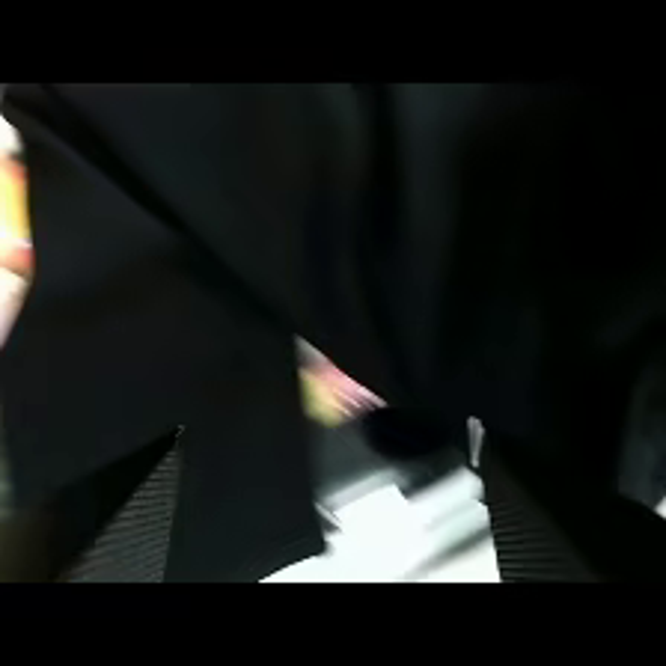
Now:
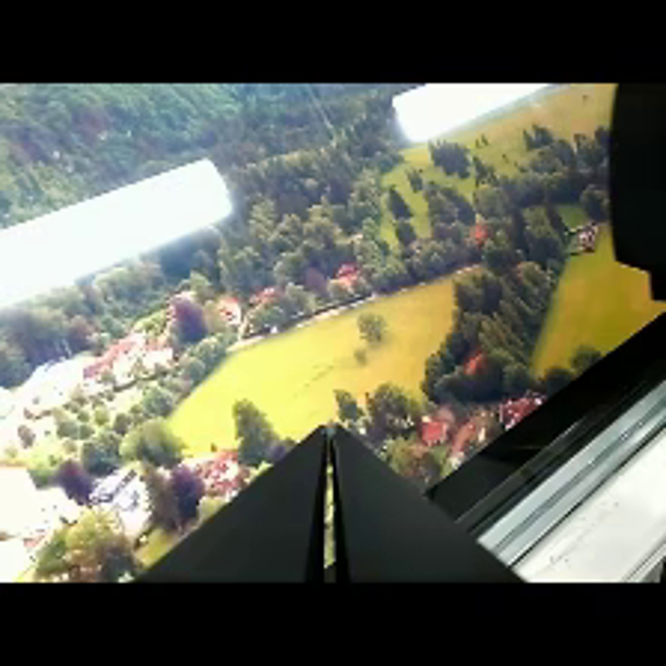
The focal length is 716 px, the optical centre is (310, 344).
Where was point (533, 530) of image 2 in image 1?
out of view
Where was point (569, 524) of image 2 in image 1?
out of view
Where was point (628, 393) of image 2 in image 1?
out of view
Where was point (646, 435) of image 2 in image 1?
out of view
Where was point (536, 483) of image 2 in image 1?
out of view
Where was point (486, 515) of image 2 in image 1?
out of view
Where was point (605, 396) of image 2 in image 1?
out of view
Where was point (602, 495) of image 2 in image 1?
out of view
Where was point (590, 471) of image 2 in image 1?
out of view
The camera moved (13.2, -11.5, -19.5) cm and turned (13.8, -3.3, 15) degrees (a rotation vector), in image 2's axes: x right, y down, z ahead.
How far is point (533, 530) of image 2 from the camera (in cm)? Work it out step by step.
Match in image 1: out of view, so can't triangulate
Estimated depth ≈ 70.4 cm
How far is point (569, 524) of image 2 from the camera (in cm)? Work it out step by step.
Match in image 1: out of view, so can't triangulate
Estimated depth ≈ 72.0 cm
